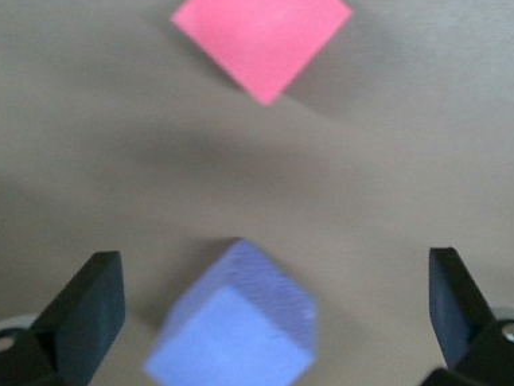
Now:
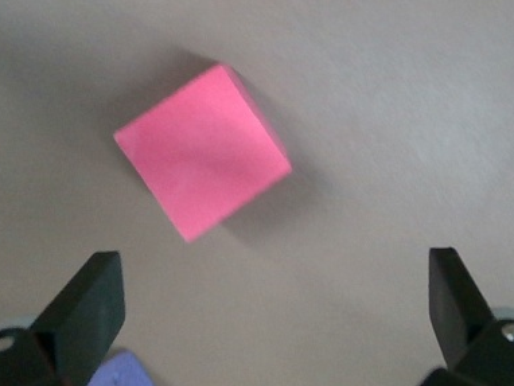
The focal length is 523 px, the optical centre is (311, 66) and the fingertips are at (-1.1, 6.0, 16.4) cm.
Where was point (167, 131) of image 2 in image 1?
[221, 1]
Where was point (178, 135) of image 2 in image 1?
[232, 4]
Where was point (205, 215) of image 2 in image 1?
[275, 79]
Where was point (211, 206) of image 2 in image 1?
[279, 69]
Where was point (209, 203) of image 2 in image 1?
[276, 67]
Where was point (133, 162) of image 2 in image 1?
[194, 38]
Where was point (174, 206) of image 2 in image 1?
[243, 73]
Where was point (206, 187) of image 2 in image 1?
[270, 48]
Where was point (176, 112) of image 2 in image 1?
out of view
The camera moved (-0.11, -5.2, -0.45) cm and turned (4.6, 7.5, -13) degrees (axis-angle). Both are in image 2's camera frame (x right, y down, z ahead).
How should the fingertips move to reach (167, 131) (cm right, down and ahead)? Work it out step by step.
In image 1: (221, 1)
Lens distortion: small
With the camera's turn undone = (221, 1) rotated by (-4.6, -7.5, 13) degrees = (163, 15)
Parallax in y = 15 - 131 = -116 px
Pixels from centre = 15 - 66 = -51 px
Depth = (focal length * move down - pixels from centre * move ahead) / parallax = (523 * (-5.2) - (-51) * (-0.45)) / (-116) = (-2719.6 - 22.95) / (-116) = -2742.55 / (-116) = 23.6 cm
Right of the camera = (x - centre x) * depth / focal length = (167 - 311) * 23.6 / 523 = -6.5 cm
Down from the camera = (y - centre y) * depth / focal length = (131 - 66) * 23.6 / 523 = 2.9 cm
Offset = (right, down, depth) - fingertips = (-6.5, 2.9, 23.6) - (-1.1, 6.0, 16.4) = (-5.4, -3.1, 7.2) cm
Would closing now pinch that exact spot? no
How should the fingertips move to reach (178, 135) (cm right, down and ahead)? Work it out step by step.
In image 1: (232, 4)
Lens distortion: small
With the camera's turn undone = (232, 4) rotated by (-4.6, -7.5, 13) degrees = (173, 21)
Parallax in y = 21 - 135 = -114 px
Pixels from centre = 21 - 66 = -45 px
Depth = (focal length * move down - pixels from centre * move ahead) / parallax = (523 * (-5.2) - (-45) * (-0.45)) / (-114) = (-2719.6 - 20.25) / (-114) = -2739.85 / (-114) = 24.0 cm
Right of the camera = (x - centre x) * depth / focal length = (178 - 311) * 24.0 / 523 = -6.1 cm
Down from the camera = (y - centre y) * depth / focal length = (135 - 66) * 24.0 / 523 = 3.2 cm
Offset = (right, down, depth) - fingertips = (-6.1, 3.2, 24.0) - (-1.1, 6.0, 16.4) = (-5.0, -2.8, 7.6) cm
Would closing now pinch that exact spot? no
